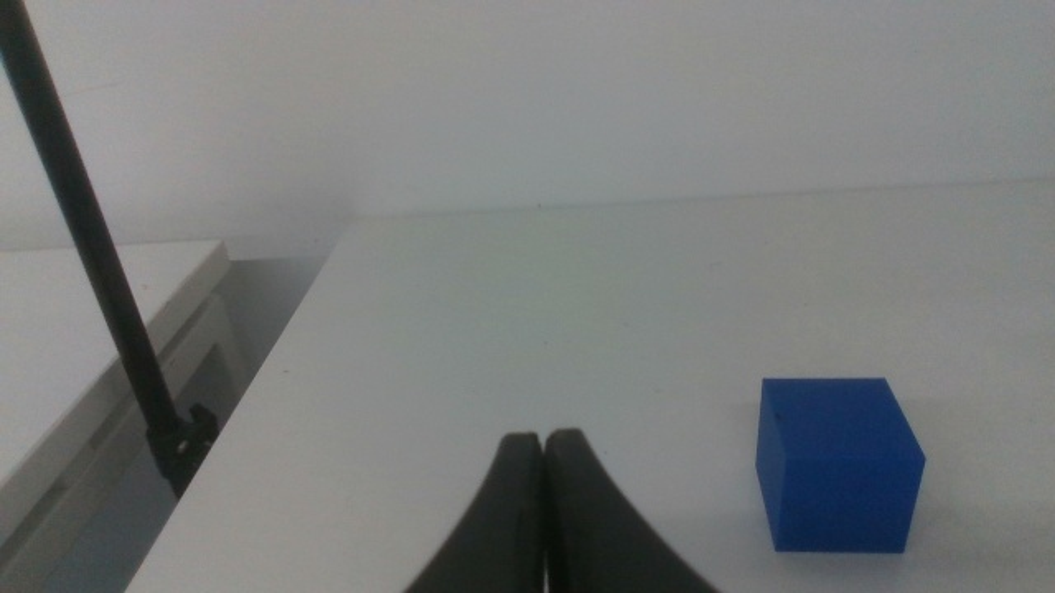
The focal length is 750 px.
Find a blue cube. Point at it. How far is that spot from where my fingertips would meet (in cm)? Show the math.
Where the fingertips would meet: at (551, 490), depth ≈ 11.9 cm
Blue cube: at (841, 460), depth ≈ 27.8 cm
Forward = object depth - fingertip depth = 27.8 - 11.9 = 15.9 cm
Right of the fingertips ≈ 11.3 cm
Down from the fingertips ≈ 3.0 cm
Straight-line distance = sqrt(forward^2 + right^2 + down^2) = sqrt(15.9^2 + 11.3^2 + 3.0^2) = 19.7 cm
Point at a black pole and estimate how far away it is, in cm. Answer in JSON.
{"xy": [170, 434], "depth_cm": 46.4}
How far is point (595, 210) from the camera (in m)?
0.613
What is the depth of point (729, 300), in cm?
47.2
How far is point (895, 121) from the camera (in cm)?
58.0
